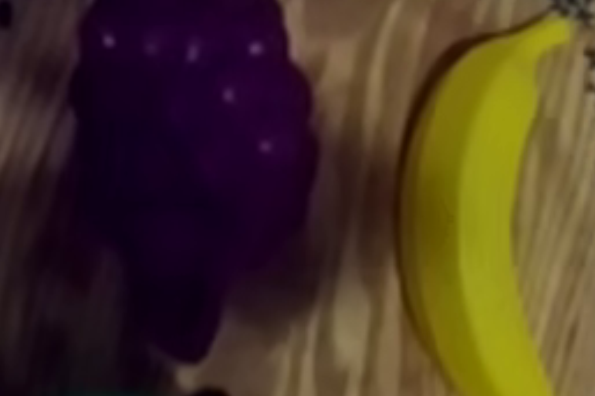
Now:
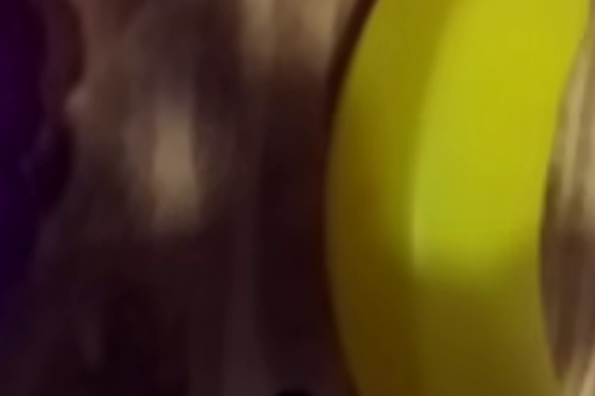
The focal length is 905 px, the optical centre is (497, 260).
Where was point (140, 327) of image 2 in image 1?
[299, 251]
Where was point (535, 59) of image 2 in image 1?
[514, 123]
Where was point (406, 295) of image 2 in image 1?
[453, 229]
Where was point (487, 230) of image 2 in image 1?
[490, 201]
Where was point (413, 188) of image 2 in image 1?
[459, 179]
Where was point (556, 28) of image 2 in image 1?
[523, 109]
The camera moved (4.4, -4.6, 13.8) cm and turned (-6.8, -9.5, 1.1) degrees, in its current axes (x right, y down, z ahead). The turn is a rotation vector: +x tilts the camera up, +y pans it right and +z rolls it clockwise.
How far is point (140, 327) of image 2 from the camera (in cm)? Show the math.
Match in image 1: (299, 251)
Lens distortion: too large to triangulate
Depth ≈ 14.2 cm
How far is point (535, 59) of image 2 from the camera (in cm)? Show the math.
Match in image 1: (514, 123)
Lens distortion: small
With the camera's turn undone = (514, 123) rotated by (6.8, 9.5, -1.1) degrees = (665, 5)
Disparity in x = 665 - 535 = 130 px
Pixels from centre = 665 - 497 = 168 px
Depth = (focal length * move right - pixels from centre * move ahead) / disparity = (905 * 4.4 - 168 * 13.8) / 130 = (3982 - 2318.4) / 130 = 1663.6 / 130 = 12.8 cm
